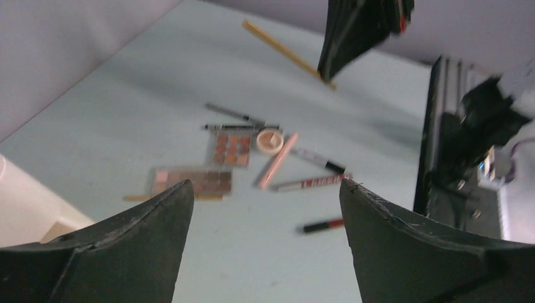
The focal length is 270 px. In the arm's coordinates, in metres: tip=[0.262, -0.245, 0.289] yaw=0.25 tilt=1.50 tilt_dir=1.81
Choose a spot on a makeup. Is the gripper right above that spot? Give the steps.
Makeup: at (303, 153)
Going straight down, the gripper lands at: (257, 281)
Offset right in the picture: about 0.081 m
Offset up in the picture: about 0.217 m
Picture right, in the arm's axes = (cos(yaw), sin(yaw)) = (cos(0.25), sin(0.25)) = (0.969, 0.247)
Picture up, in the arm's axes = (-sin(yaw), cos(yaw)) = (-0.247, 0.969)
Move = offset right * picture right + offset up * picture up = 0.081 * (0.969, 0.247) + 0.217 * (-0.247, 0.969) = (0.025, 0.230) m
Goal = tip + move = (0.262, -0.245) + (0.025, 0.230) = (0.287, -0.015) m
Distance to move = sqrt(0.025^2 + 0.230^2) = 0.231 m
Lined up (within 0.02 m)? 0.231 >= 0.02, so no
